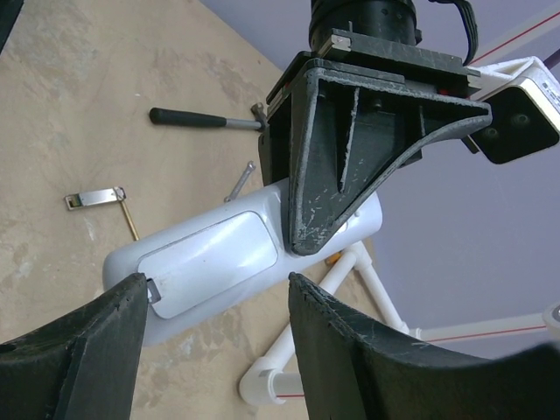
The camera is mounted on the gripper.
The left/right gap between the gripper fingers and the wrench measures 4 cm right.
Depth-wise, along the approach, the wrench lies in front of the fingers by 35 cm.
